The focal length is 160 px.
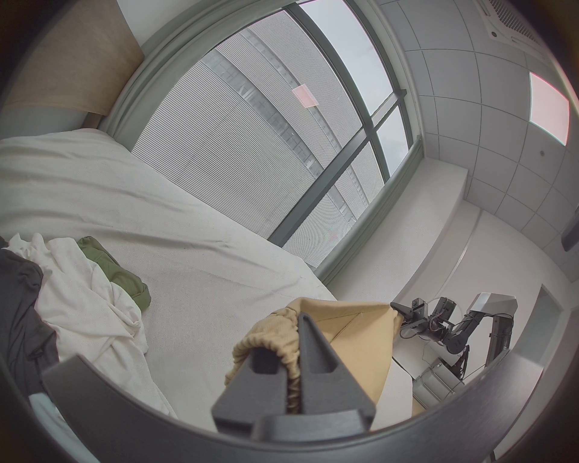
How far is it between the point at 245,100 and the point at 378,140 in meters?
1.515

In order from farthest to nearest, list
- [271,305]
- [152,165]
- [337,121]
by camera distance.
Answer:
[337,121] > [152,165] > [271,305]

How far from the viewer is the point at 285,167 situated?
1244 millimetres

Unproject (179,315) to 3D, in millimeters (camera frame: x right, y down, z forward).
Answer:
(-209, 160, 238)

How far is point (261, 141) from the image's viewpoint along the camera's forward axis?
105.1cm

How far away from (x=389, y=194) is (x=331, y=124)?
3.888 feet

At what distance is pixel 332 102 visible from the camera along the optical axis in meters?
1.131

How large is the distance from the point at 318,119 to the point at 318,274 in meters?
1.643

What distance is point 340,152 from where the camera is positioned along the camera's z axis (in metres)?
1.423

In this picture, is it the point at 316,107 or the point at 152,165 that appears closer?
the point at 152,165

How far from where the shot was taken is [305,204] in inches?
55.93

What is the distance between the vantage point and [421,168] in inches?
72.55

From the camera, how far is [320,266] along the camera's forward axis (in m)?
1.869

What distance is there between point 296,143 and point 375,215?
4.379ft

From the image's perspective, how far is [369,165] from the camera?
5.312ft

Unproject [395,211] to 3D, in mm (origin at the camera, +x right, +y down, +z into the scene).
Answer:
(1487, -292, 1901)

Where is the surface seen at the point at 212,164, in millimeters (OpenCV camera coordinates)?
(-525, -464, 951)

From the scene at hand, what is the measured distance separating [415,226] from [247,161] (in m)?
2.088

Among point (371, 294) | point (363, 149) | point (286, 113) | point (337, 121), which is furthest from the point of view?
point (371, 294)

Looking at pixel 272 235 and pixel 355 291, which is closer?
pixel 272 235

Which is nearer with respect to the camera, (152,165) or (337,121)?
(152,165)

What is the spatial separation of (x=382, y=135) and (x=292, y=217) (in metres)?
1.502

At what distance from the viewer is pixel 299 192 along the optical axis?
1.433 meters
